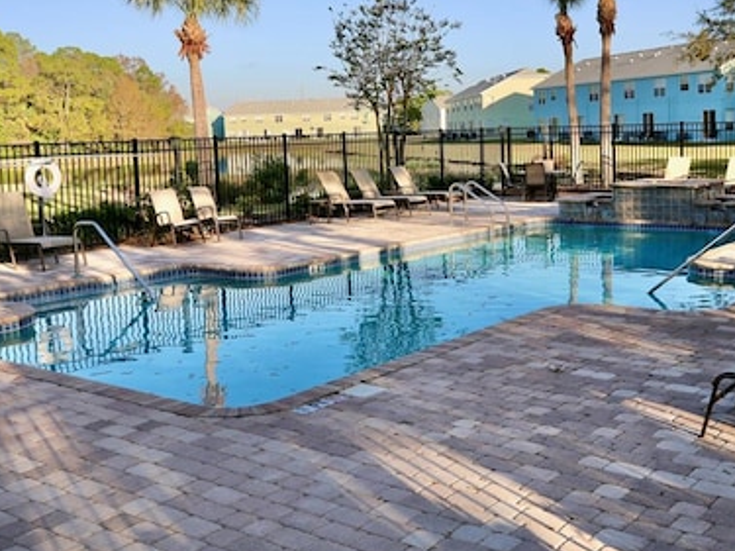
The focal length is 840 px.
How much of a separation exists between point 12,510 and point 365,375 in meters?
2.53

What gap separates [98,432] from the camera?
501 centimetres

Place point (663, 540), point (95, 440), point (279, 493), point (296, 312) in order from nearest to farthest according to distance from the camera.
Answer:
point (663, 540)
point (279, 493)
point (95, 440)
point (296, 312)

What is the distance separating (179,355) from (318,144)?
10821 mm

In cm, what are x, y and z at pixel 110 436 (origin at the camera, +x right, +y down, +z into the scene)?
(-145, 91, 493)

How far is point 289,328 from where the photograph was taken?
867 centimetres

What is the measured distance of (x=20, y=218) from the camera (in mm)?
11686

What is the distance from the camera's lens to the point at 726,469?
3.99 meters

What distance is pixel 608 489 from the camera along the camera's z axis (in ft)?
12.6

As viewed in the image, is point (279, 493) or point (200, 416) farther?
point (200, 416)

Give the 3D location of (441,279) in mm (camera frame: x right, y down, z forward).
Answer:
(991, 47, 11052)

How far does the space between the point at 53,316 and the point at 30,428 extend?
179 inches

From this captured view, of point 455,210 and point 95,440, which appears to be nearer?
point 95,440

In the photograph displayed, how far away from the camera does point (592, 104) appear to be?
58.4 metres

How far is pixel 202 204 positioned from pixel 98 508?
10566 millimetres

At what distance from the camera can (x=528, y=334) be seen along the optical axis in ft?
22.6

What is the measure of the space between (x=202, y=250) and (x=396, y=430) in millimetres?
8830

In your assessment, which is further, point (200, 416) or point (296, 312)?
point (296, 312)

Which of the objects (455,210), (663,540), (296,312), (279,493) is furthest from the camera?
(455,210)

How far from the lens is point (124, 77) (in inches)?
2851

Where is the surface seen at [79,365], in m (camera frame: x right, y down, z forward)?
(-2.52, 0.78, 7.59)

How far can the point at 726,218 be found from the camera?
1396cm

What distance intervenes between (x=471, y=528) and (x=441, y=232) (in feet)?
35.1
